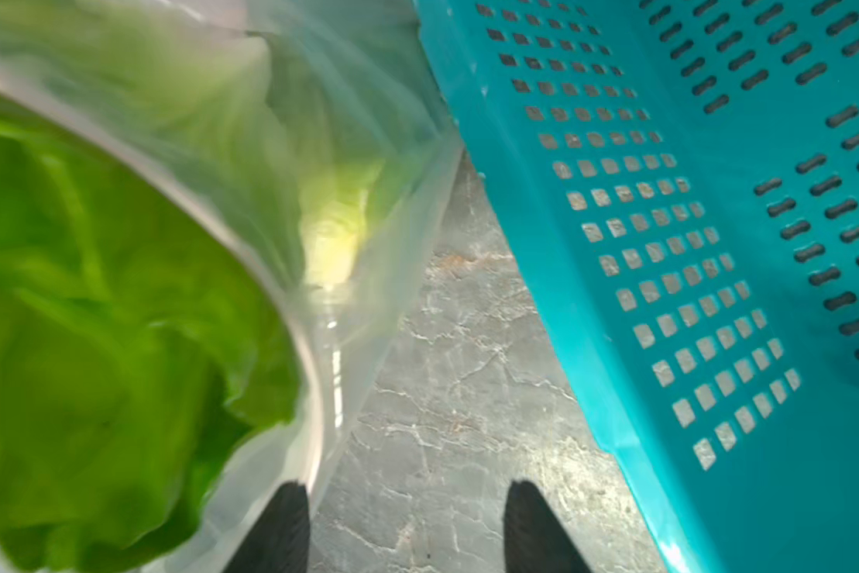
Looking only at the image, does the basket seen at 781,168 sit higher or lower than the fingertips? Higher.
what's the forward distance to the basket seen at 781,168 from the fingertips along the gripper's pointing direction 12.5 centimetres.
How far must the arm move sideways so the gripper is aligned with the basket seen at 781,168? Right 14.4 centimetres.
